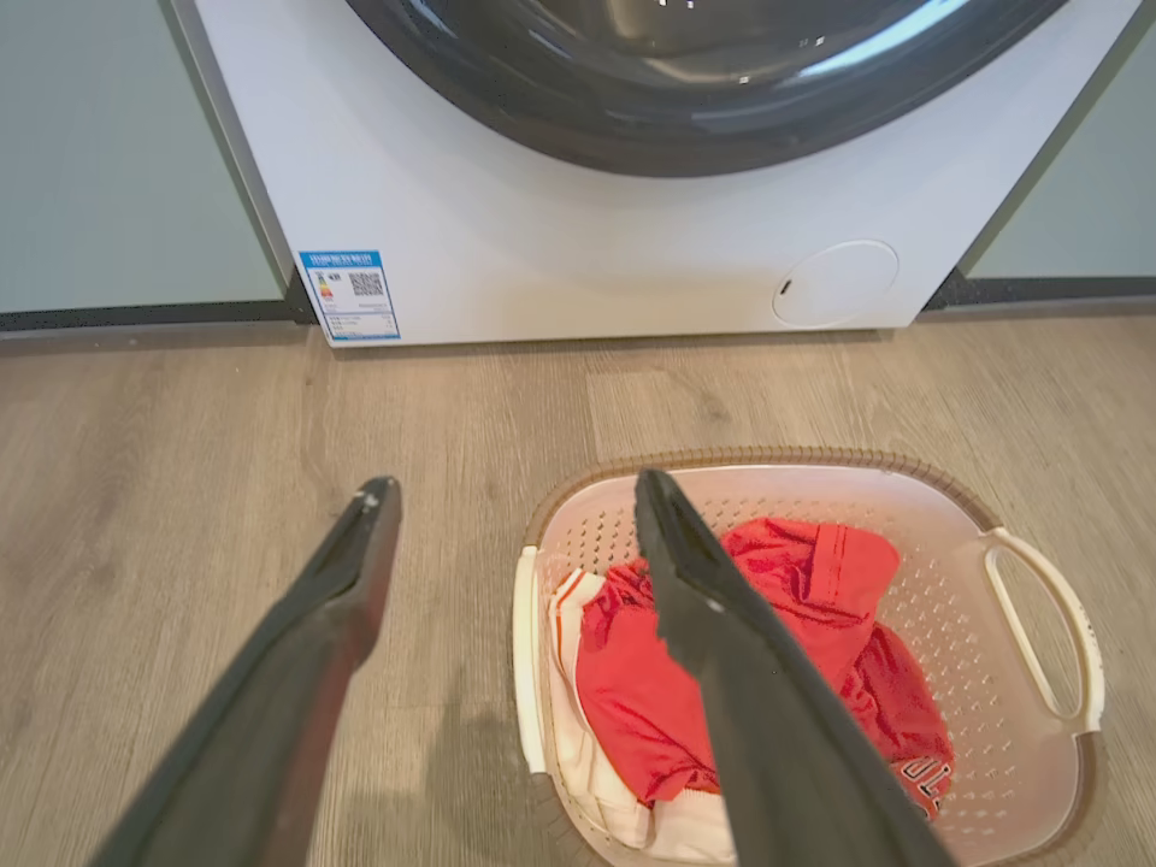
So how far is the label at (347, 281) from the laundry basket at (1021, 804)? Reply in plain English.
Somewhere around 58 cm.
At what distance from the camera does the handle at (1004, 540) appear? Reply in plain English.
It's 34 cm away.
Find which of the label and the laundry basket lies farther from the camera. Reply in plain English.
The label is deeper.
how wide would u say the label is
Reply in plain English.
Looks like 7 cm.
